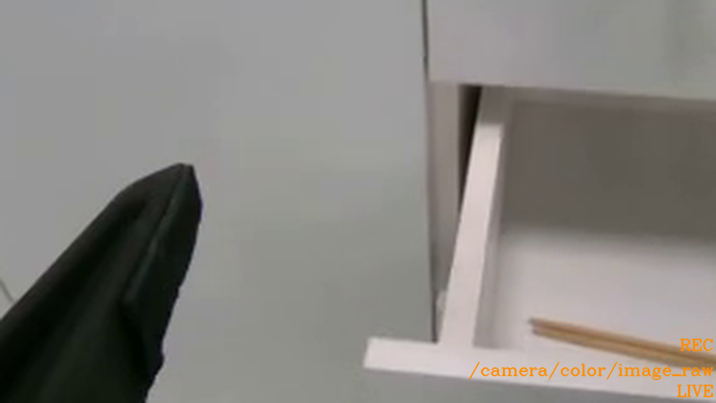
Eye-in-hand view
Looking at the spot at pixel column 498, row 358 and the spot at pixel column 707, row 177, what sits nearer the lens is the spot at pixel column 498, row 358.
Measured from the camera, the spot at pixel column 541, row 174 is 72 centimetres away.
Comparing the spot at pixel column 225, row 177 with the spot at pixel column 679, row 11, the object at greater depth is the spot at pixel column 225, row 177.
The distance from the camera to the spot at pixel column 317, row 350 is 75 centimetres.
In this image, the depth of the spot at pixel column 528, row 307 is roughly 62 centimetres.
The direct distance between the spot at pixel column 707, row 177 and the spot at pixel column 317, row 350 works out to 38 centimetres.
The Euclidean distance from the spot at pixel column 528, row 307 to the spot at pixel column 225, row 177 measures 25 centimetres.
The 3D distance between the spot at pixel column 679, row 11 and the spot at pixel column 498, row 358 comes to 24 centimetres.
